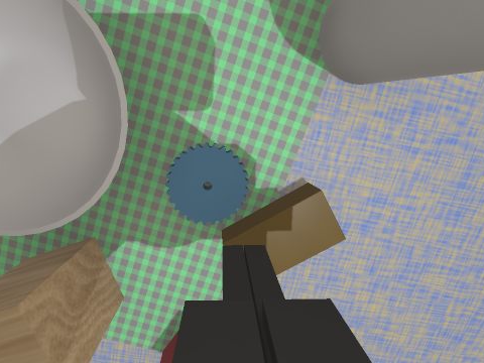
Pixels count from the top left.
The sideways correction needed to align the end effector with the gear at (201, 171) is 23 millimetres to the left.
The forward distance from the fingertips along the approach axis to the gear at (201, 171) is 35 millimetres.
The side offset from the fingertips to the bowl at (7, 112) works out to 137 millimetres to the left.
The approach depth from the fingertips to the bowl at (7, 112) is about 39 millimetres.
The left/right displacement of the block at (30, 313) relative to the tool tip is 94 millimetres to the left.
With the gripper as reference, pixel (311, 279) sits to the right.
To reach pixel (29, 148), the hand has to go left.
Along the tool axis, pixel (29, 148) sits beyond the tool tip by 39 millimetres.
